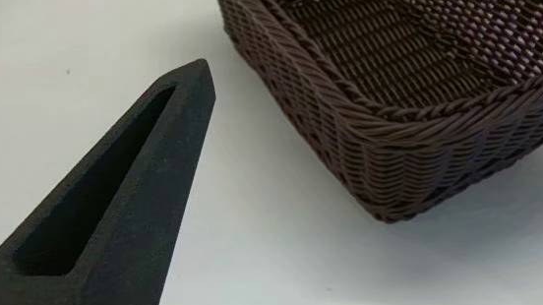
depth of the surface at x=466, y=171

~35 centimeters

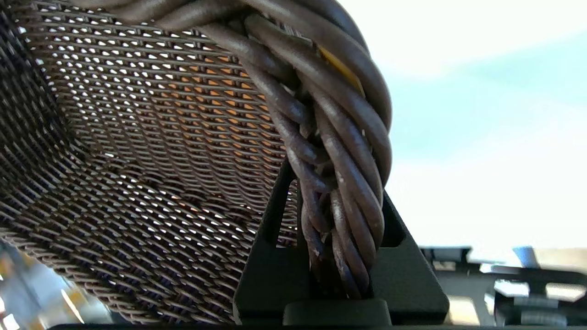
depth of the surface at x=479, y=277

~39 centimeters

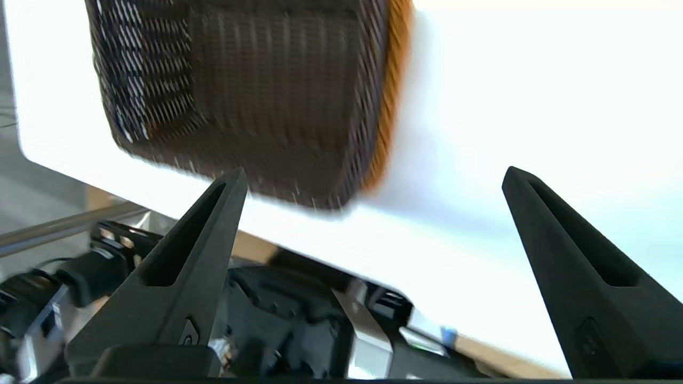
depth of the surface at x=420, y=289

~44 centimeters

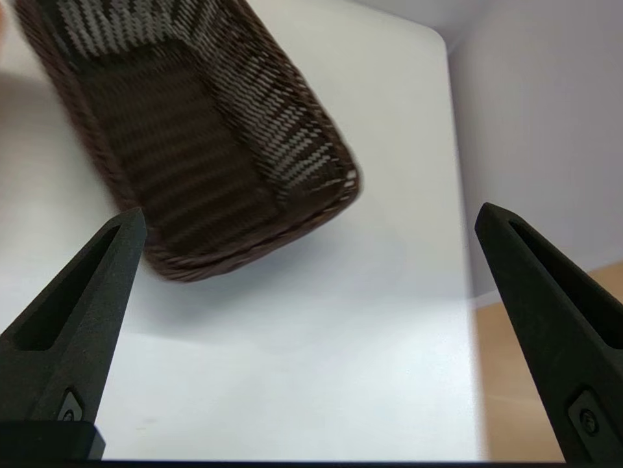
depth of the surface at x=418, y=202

~50 centimeters

